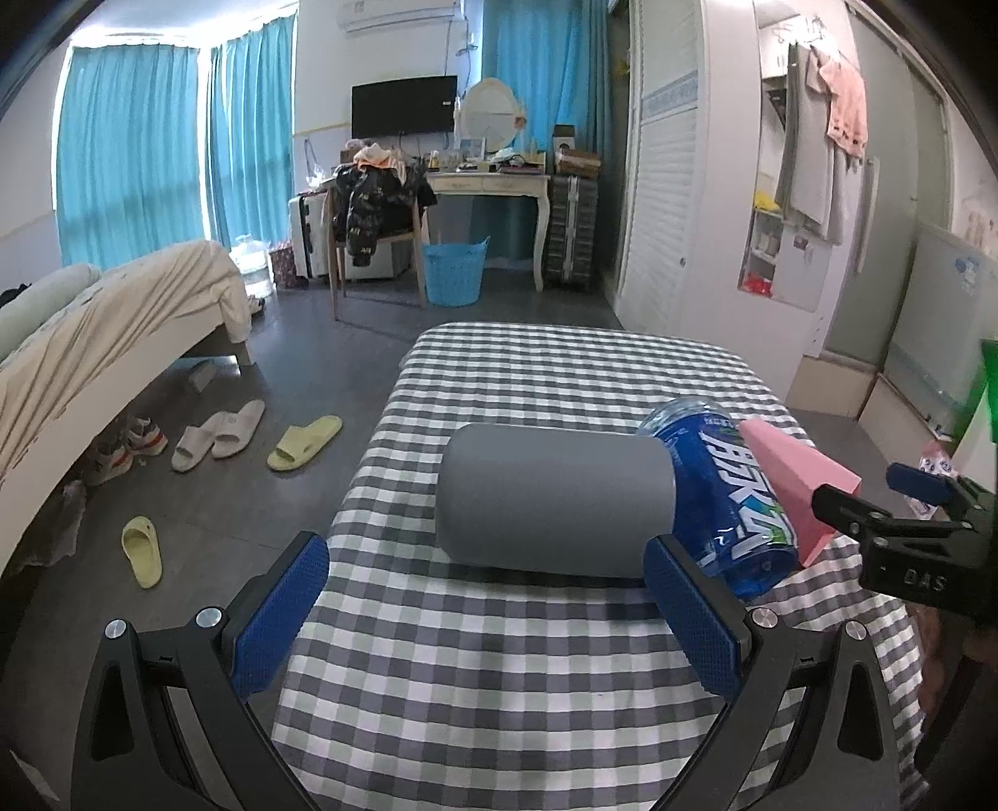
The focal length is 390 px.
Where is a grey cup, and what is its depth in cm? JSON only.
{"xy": [556, 500], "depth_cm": 15.3}
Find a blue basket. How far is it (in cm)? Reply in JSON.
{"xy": [456, 274], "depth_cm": 180.8}
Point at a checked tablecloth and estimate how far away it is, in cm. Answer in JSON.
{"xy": [499, 655], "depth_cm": 15.3}
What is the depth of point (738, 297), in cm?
101.2
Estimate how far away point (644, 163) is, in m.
1.33
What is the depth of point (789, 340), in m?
1.06
